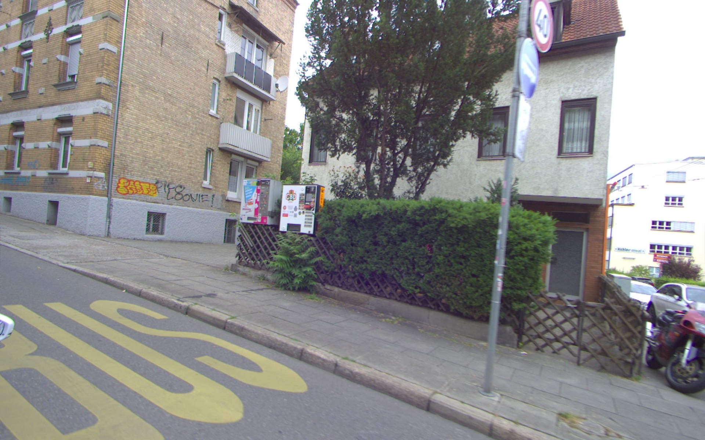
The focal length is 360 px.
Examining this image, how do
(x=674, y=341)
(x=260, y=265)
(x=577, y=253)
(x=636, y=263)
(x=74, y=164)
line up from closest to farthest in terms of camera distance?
(x=674, y=341) < (x=260, y=265) < (x=577, y=253) < (x=74, y=164) < (x=636, y=263)

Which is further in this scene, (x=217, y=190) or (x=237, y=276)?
(x=217, y=190)

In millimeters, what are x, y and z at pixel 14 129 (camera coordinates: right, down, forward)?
(-14570, -4167, 15557)

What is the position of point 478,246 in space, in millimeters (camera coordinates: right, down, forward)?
(1963, 258, 5693)

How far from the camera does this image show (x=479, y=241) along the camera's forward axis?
18.5 ft

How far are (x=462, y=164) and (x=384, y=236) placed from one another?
20.3 feet

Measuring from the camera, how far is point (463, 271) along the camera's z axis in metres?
5.86

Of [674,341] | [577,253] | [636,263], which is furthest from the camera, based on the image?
[636,263]

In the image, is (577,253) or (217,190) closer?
(577,253)

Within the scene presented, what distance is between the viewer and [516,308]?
5489mm

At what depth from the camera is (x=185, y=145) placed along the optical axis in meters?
15.6

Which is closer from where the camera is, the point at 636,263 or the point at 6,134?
the point at 6,134

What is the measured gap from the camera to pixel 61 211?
13139mm

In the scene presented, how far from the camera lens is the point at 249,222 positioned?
8630 mm

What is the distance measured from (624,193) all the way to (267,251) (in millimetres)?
72079

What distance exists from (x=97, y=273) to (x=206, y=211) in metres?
10.0

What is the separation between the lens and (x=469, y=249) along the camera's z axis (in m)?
5.73

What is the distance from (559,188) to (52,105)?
18175 mm

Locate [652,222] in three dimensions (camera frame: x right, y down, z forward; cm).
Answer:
(4659, -113, 5657)

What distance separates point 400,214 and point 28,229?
1281cm

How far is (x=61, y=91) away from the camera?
44.8 feet

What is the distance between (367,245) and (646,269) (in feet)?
207

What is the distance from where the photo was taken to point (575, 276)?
1007 centimetres
